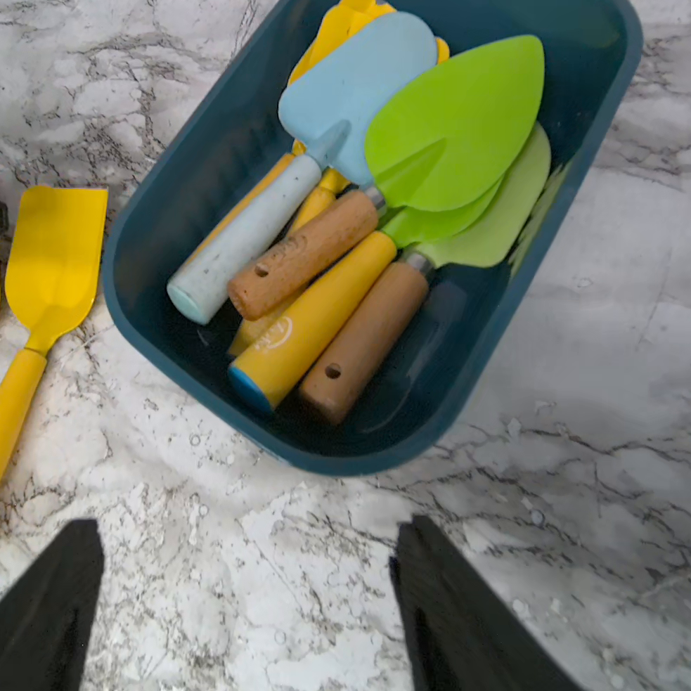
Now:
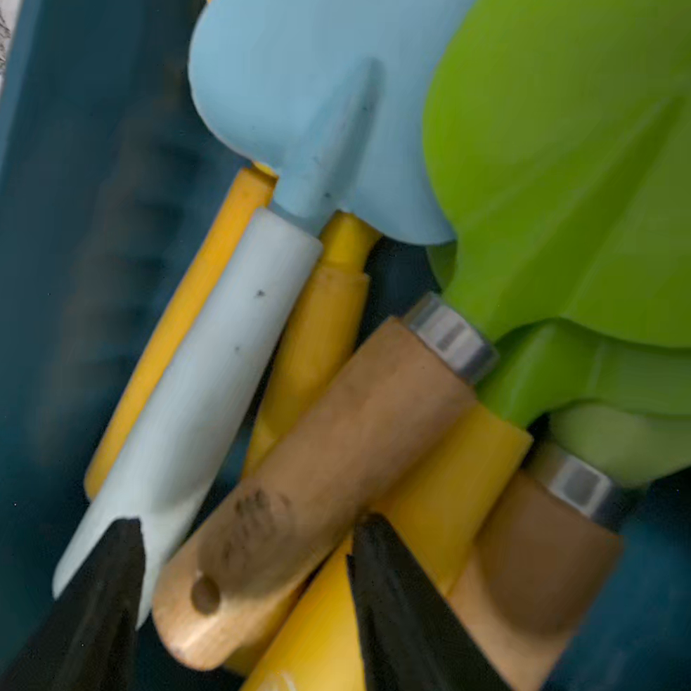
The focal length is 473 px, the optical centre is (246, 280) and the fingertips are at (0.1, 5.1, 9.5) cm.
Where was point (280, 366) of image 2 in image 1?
[301, 211]
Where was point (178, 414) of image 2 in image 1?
[255, 217]
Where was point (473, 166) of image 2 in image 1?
[382, 154]
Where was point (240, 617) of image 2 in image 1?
[276, 280]
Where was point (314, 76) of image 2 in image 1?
[325, 121]
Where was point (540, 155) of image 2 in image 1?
[403, 153]
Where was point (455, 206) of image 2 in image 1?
[375, 166]
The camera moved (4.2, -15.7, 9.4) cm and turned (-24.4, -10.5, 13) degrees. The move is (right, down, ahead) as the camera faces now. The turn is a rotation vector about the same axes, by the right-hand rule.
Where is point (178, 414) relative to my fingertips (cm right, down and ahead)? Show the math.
Match in image 1: (255, 217)
Lens distortion: small
Corrected for the turn = (255, 217) rotated by (24.4, 10.5, -13) degrees = (309, -29)
Shift in y = -29 - 414 = -443 px
Pixels from centre = -29 - 280 = -309 px
Depth = (focal length * move down - pixels from centre * move ahead) / shift = (473 * (-15.7) - (-309) * 9.4) / (-443) = (-7426.1 - (-2904.6)) / (-443) = -4521.5 / (-443) = 10.2 cm
Right of the camera ≈ -1.5 cm
Down from the camera ≈ 2.7 cm
From the fingertips = (right, down, depth) - fingertips = (-1.5, 2.7, 10.2) - (0.1, 5.1, 9.5) = (-1.6, -2.4, 0.7) cm
Between the fingers? no
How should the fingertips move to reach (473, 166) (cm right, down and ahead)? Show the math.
Match in image 1: (382, 154)
Lens distortion: small
Corrected for the turn = (382, 154) rotated by (24.4, 10.5, -13) degrees = (464, -185)
Shift in y = -185 - 166 = -351 px
Pixels from centre = -185 - 280 = -465 px
Depth = (focal length * move down - pixels from centre * move ahead) / shift = (473 * (-15.7) - (-465) * 9.4) / (-351) = (-7426.1 - (-4371)) / (-351) = -3055.1 / (-351) = 8.7 cm
Right of the camera = (x - centre x) * depth / focal length = (473 - 246) * 8.7 / 473 = 4.2 cm
Down from the camera = (y - centre y) * depth / focal length = (166 - 280) * 8.7 / 473 = -2.1 cm
From the fingertips = (right, down, depth) - fingertips = (4.2, -2.1, 8.7) - (0.1, 5.1, 9.5) = (4.1, -7.2, -0.8) cm
Between the fingers? no
